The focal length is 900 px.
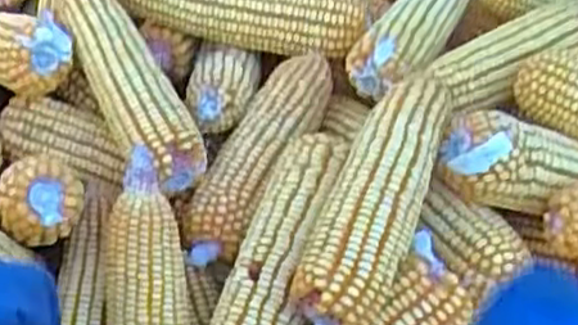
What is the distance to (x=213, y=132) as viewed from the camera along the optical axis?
0.664m

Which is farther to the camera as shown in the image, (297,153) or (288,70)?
(288,70)

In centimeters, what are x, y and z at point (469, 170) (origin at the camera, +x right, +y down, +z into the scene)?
(11.2, 0.5, 57.3)

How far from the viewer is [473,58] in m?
0.668

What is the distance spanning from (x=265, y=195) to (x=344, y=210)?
7.5cm

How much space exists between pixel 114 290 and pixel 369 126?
0.635 feet

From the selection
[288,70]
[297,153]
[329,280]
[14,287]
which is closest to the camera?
[14,287]

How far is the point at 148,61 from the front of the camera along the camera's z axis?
0.655 metres

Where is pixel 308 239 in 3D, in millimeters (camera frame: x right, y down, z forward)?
(12, 47, 548)

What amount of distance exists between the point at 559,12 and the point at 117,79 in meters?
0.341

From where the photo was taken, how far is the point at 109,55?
637 mm

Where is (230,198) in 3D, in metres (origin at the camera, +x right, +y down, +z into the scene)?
(-0.040, 0.024, 0.610)

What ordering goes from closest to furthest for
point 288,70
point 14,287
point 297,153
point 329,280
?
point 14,287
point 329,280
point 297,153
point 288,70

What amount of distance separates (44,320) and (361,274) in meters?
0.220

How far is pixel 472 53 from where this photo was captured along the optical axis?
0.669 meters

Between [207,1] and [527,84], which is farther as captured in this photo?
[207,1]

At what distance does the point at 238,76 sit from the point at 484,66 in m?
0.181

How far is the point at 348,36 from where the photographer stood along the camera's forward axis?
70.9 centimetres

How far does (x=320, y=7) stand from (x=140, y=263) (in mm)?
255

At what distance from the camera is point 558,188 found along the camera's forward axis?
1.935 ft

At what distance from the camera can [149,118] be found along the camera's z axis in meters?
0.621

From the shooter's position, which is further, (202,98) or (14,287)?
(202,98)

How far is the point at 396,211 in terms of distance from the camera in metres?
0.540
